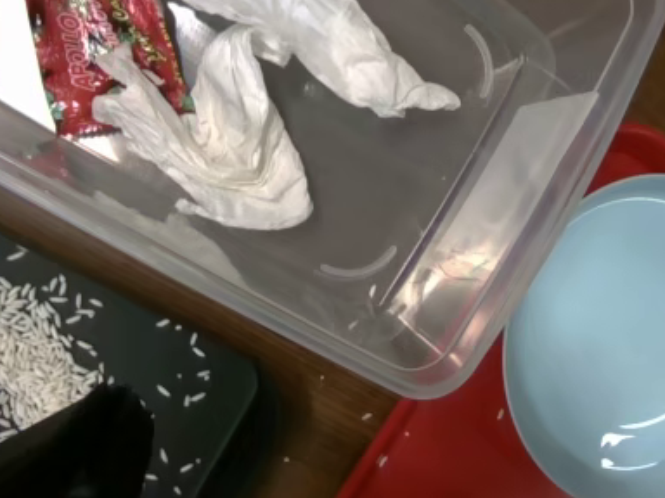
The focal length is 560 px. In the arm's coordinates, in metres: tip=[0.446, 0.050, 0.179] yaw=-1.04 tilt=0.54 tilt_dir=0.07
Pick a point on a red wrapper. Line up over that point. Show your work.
Red wrapper: pixel (87, 7)
Spot straight below the gripper: (318, 294)
Gap right in the image ≈ -0.100 m
Gap up in the image ≈ 0.125 m
Image right, in the arm's axes = (cos(yaw), sin(yaw)) = (cos(-1.04), sin(-1.04)) = (0.506, -0.862)
Image up, in the arm's axes = (-sin(yaw), cos(yaw)) = (0.862, 0.506)
Move = gap right · image right + gap up · image up = -0.100 · (0.506, -0.862) + 0.125 · (0.862, 0.506) = (0.057, 0.149) m
New position = tip + move = (0.446, 0.050) + (0.057, 0.149) = (0.503, 0.199) m
Length of the move = √(0.057² + 0.149²) = 0.160 m
Already lined up (within 0.02 m)? 0.160 ≥ 0.02, so no
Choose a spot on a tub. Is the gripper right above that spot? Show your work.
Tub: pixel (591, 7)
Spot straight below the gripper: (318, 294)
Gap right in the image ≈ 0.107 m
Gap up in the image ≈ 0.126 m
Image right, in the arm's axes = (cos(yaw), sin(yaw)) = (cos(-1.04), sin(-1.04)) = (0.506, -0.862)
Image up, in the arm's axes = (-sin(yaw), cos(yaw)) = (0.862, 0.506)
Move = gap right · image right + gap up · image up = 0.107 · (0.506, -0.862) + 0.126 · (0.862, 0.506) = (0.163, -0.028) m
New position = tip + move = (0.446, 0.050) + (0.163, -0.028) = (0.609, 0.022) m
Length of the move = √(0.163² + (-0.028)²) = 0.165 m
Lined up (within 0.02 m)? 0.165 ≥ 0.02, so no
